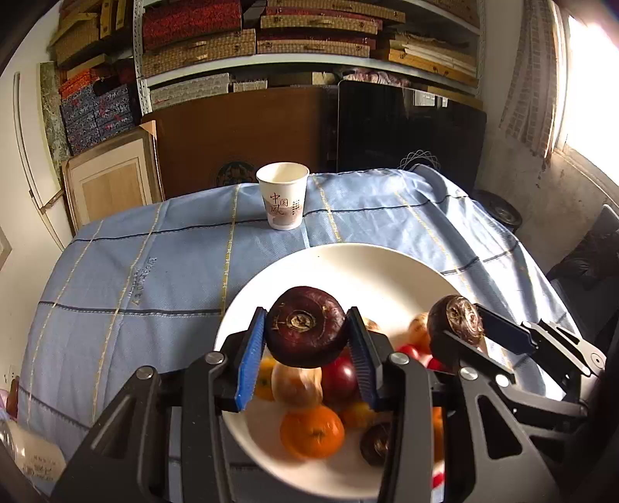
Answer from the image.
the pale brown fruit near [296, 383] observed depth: 129 mm
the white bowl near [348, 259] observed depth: 270 mm
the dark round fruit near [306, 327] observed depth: 107 mm
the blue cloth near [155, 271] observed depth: 286 mm
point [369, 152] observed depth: 1050 mm
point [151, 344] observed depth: 208 mm
